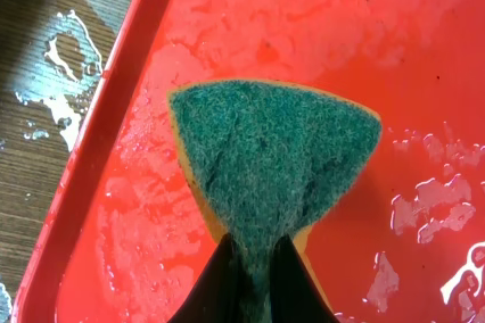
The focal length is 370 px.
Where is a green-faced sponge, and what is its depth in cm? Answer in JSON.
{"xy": [276, 139], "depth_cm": 9.7}
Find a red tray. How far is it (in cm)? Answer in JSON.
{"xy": [385, 10], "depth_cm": 21.4}
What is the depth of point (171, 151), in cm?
19.0
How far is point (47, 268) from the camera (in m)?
0.17
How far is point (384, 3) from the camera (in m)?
0.21
